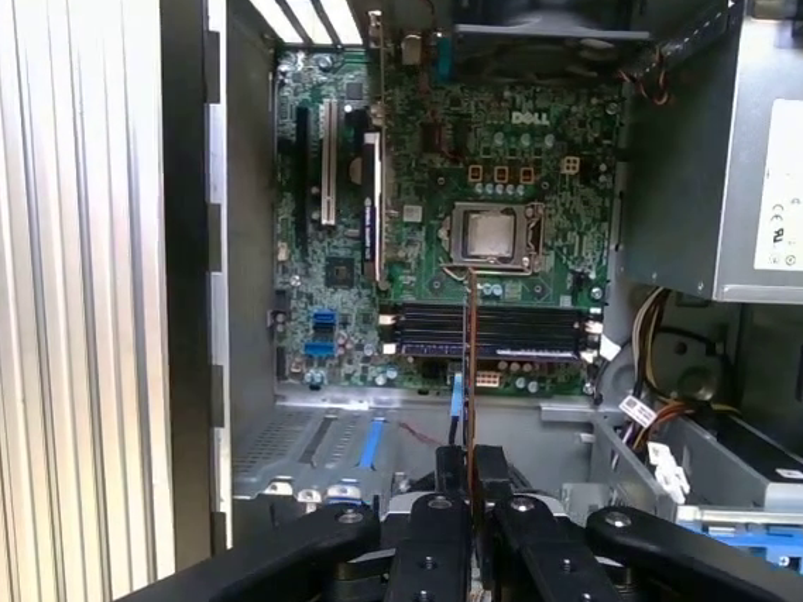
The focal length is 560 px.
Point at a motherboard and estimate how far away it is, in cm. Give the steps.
Location: (418, 181)
Edge pixels: (277, 216), (608, 233)
Size in pixels = √((608 − 277)² + (233 − 216)²) = 331 px
Actual size ≈ 24.2 cm
Distance from the camera = focal length × actual size / size in pixels = 560 × 24.2 / 331 = 40.9 cm
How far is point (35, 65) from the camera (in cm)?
40.8
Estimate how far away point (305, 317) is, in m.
0.419
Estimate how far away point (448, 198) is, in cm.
40.4
